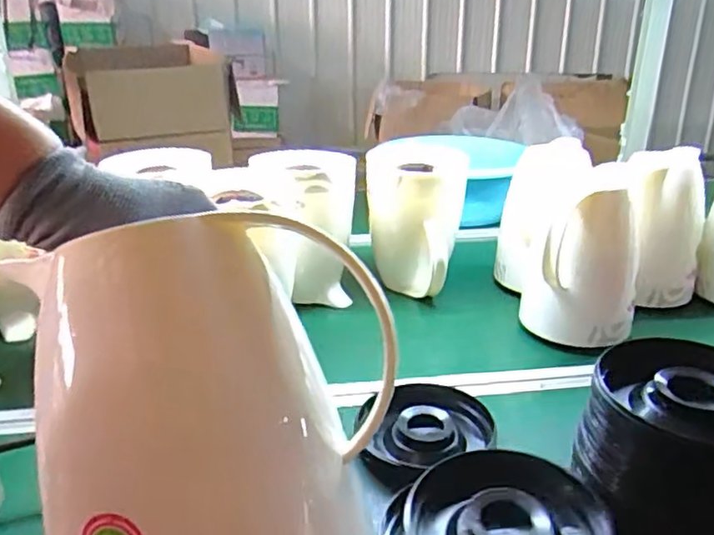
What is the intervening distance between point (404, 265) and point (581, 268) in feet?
0.931

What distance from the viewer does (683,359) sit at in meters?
0.555

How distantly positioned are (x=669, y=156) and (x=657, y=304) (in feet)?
0.782

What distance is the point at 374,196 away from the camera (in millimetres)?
1005

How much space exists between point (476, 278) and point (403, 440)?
1.660 feet

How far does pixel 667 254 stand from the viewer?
3.308ft

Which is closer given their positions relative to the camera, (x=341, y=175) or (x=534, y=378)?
(x=534, y=378)

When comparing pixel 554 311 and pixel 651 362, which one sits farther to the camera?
pixel 554 311

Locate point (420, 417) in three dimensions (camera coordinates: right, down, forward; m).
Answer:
(0.074, 0.174, 0.739)

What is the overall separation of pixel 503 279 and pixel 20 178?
2.890 feet

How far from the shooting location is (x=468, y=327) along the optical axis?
1.014 m

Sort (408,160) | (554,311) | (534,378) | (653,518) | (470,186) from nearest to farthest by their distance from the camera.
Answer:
1. (653,518)
2. (534,378)
3. (554,311)
4. (408,160)
5. (470,186)

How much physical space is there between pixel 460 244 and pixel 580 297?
0.443 m

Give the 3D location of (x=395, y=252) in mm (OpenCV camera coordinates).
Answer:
(64, -24, 1049)

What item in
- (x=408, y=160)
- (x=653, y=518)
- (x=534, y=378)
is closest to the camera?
(x=653, y=518)

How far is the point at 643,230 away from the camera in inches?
39.30

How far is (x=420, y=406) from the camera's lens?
2.434 feet

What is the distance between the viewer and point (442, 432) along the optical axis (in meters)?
0.719

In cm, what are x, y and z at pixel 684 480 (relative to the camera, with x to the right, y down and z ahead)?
(27.0, 17.6, 52.2)

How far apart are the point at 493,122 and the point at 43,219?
1.978 meters

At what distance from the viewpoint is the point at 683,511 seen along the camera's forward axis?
53.5 centimetres

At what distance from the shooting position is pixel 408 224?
1.024 metres

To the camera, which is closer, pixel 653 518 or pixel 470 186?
pixel 653 518
